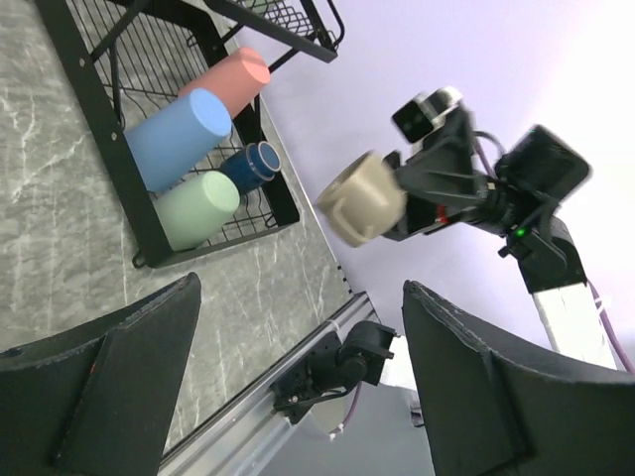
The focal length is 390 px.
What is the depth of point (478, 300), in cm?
79.5
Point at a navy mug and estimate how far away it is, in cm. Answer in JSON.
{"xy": [253, 164], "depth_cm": 57.7}
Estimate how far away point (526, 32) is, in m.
0.660
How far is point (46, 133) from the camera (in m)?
0.437
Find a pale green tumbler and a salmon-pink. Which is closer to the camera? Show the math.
Pale green tumbler: pixel (196, 208), depth ≈ 42.7 cm
Salmon-pink: pixel (233, 78), depth ≈ 54.9 cm
Compare the depths: 42.7 < 54.9
Closer to the camera: pale green tumbler
